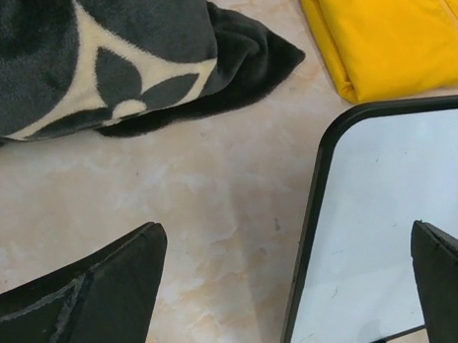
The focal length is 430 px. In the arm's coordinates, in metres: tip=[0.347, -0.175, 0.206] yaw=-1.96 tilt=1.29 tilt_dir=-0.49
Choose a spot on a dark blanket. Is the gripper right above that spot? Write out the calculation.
Dark blanket: pixel (37, 39)
Spot straight below the gripper: (204, 300)
Gap right in the picture ~ -0.111 m
Gap up in the picture ~ 0.106 m
Picture right, in the arm's axes = (cos(yaw), sin(yaw)) = (cos(-1.96), sin(-1.96)) = (-0.379, -0.925)
Picture up, in the arm's axes = (-sin(yaw), cos(yaw)) = (0.925, -0.379)
Move = gap right * picture right + gap up * picture up = -0.111 * (-0.379, -0.925) + 0.106 * (0.925, -0.379) = (0.140, 0.063) m
Goal = tip + move = (0.347, -0.175) + (0.140, 0.063) = (0.487, -0.112) m
Distance to move = sqrt(0.140**2 + 0.063**2) = 0.154 m
Lined up (within 0.02 m)? 0.154 >= 0.02, so no
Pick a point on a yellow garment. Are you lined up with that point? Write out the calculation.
Yellow garment: pixel (409, 1)
Spot straight below the gripper: (204, 300)
Gap right in the picture ~ 0.176 m
Gap up in the picture ~ 0.297 m
Picture right, in the arm's axes = (cos(yaw), sin(yaw)) = (cos(-1.96), sin(-1.96)) = (-0.379, -0.925)
Picture up, in the arm's axes = (-sin(yaw), cos(yaw)) = (0.925, -0.379)
Move = gap right * picture right + gap up * picture up = 0.176 * (-0.379, -0.925) + 0.297 * (0.925, -0.379) = (0.208, -0.275) m
Goal = tip + move = (0.347, -0.175) + (0.208, -0.275) = (0.555, -0.450) m
Distance to move = sqrt(0.208**2 + (-0.275)**2) = 0.345 m
Lined up (within 0.02 m)? 0.345 >= 0.02, so no
